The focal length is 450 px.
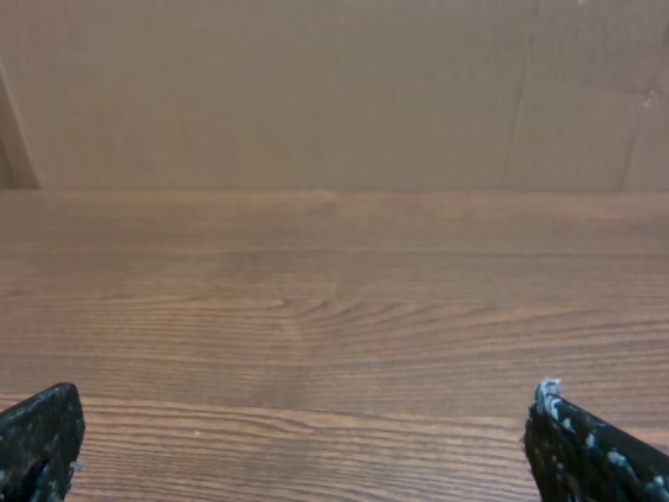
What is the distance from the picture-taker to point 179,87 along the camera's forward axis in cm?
57.2

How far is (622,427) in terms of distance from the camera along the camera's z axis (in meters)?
0.288

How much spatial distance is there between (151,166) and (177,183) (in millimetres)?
43

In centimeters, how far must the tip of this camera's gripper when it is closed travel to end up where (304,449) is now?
20.1

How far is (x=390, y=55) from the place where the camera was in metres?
0.539

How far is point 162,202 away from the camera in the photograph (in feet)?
1.975

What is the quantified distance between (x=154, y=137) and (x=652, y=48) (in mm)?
612

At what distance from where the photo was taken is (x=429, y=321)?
37.8 centimetres

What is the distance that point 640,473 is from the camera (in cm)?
6.7

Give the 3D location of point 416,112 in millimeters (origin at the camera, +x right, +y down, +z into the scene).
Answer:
(100, -172, 568)

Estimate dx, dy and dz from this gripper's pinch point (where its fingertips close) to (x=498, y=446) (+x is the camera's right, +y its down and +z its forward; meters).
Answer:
(0.104, 0.084, 0.181)

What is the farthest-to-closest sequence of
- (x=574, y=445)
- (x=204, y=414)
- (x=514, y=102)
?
(x=514, y=102), (x=204, y=414), (x=574, y=445)

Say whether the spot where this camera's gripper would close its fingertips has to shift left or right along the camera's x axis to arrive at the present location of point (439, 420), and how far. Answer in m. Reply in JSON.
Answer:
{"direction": "right", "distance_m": 0.073}

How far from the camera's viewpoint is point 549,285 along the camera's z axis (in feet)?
1.380

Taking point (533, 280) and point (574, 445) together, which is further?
point (533, 280)

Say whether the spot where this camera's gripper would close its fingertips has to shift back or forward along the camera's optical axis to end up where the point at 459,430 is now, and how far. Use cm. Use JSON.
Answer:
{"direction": "forward", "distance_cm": 19.2}

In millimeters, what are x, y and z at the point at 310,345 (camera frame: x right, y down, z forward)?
(-20, 74, 356)

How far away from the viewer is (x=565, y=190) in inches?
23.75

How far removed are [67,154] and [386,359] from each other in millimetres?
556

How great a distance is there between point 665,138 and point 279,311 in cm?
51.7

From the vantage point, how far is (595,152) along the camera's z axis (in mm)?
579

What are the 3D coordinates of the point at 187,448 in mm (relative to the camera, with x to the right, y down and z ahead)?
(-92, 123, 276)

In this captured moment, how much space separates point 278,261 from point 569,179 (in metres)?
0.398

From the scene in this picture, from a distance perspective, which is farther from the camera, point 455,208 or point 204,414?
point 455,208

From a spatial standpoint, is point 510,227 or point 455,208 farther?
point 455,208

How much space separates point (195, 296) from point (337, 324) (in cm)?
13.8

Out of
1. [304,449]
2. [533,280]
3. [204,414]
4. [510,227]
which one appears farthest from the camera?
[510,227]
